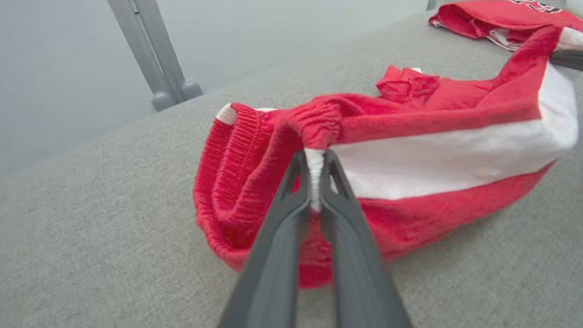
The distance between the lens and the garment at pixel <443, 146> is 14.6 cm.
Taking depth into account, pixel <92, 88> and pixel <432, 122> are 61.5 cm apart.
The distance between the lens and pixel <142, 221> is 21.6 cm.
Pixel <432, 122> lies at roughly 14.2 cm from the camera.
As far as I can tell, pixel <0, 264> is 20.4 cm from the camera.
As far as I can tell, pixel <510, 304> is 15.9 cm from the camera.
Looking through the camera, pixel <272, 10> is about 65.3 cm away.
